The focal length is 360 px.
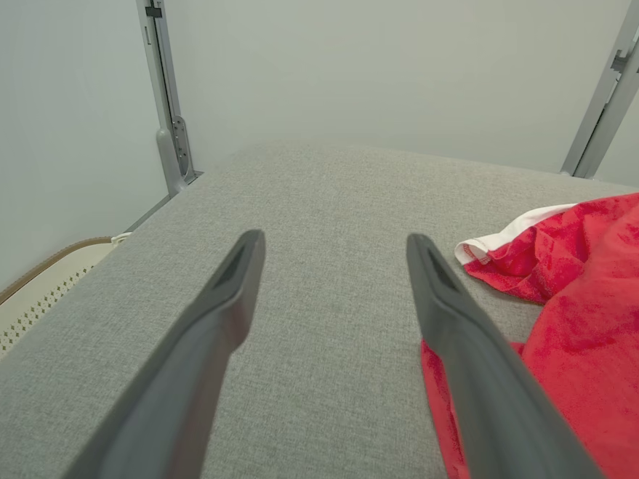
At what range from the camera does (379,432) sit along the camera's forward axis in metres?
0.198

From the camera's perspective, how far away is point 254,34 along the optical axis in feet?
2.577

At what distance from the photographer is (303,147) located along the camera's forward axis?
1.668 feet

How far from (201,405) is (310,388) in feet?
0.520

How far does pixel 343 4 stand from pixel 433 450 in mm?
796

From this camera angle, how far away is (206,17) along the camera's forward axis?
2.582 feet

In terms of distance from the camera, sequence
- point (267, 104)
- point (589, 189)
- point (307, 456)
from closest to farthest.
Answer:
point (307, 456), point (589, 189), point (267, 104)

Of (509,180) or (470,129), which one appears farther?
(470,129)

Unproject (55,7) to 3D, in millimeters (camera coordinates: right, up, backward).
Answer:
(-409, 359, -520)

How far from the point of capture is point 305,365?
0.225 metres

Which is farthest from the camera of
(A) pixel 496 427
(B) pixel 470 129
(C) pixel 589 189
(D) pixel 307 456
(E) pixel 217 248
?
(B) pixel 470 129

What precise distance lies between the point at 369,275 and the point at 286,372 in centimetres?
10.1

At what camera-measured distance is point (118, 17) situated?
0.646 meters

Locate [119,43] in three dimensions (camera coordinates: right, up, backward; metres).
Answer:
(-0.385, 0.378, -0.661)

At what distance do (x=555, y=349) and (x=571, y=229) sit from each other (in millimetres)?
151

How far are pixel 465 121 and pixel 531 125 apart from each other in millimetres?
140

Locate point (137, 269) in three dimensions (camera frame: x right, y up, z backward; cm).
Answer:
(-15.1, -2.5, -29.6)

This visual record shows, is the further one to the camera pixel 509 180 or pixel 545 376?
pixel 509 180

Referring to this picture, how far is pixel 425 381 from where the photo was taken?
0.216 meters

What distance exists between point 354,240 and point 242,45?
0.698 metres

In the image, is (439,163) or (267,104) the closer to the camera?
(439,163)

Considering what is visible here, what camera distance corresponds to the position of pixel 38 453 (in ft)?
0.634

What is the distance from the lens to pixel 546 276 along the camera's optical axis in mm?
251
